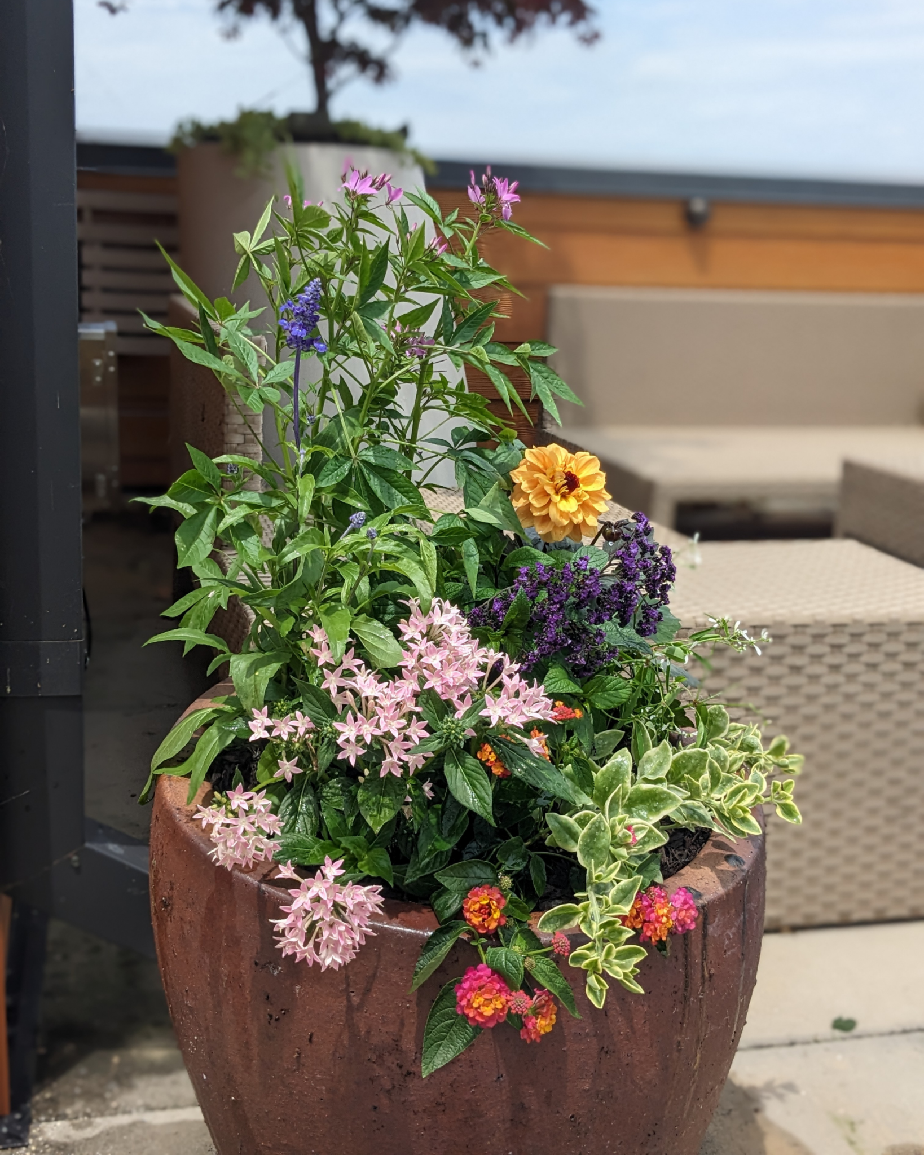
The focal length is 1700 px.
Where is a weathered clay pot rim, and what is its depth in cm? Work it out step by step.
Position in the image: (421, 910)
Edges: (180, 823), (744, 869)
Apparent size = √((744 − 180)² + (869 − 823)²) = 566 px
Physical size ≈ 39.3 cm
Depth = focal length × physical size / apparent size = 1700 × 39.3 / 566 = 118.0 cm
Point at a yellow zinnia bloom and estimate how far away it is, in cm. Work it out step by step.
Position in the image: (559, 492)
Edges: (522, 460), (596, 527)
Apparent size = √((596 − 522)² + (527 − 460)²) = 100 px
Physical size ≈ 7.0 cm
Depth = focal length × physical size / apparent size = 1700 × 7.0 / 100 = 119.0 cm
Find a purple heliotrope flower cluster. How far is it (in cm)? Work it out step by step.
Position in the image: (587, 600)
Edges: (476, 629), (672, 561)
Apparent size = √((672 − 476)² + (629 − 561)²) = 207 px
Physical size ≈ 14.5 cm
Depth = focal length × physical size / apparent size = 1700 × 14.5 / 207 = 119.1 cm
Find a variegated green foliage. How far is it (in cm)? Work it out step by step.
Position in the image: (648, 819)
Edges: (555, 930), (747, 727)
Apparent size = √((747 − 555)² + (930 − 727)²) = 279 px
Physical size ≈ 19.2 cm
Depth = focal length × physical size / apparent size = 1700 × 19.2 / 279 = 117.0 cm
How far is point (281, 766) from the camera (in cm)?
116.2
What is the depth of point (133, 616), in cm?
153.6
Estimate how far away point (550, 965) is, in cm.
110.1
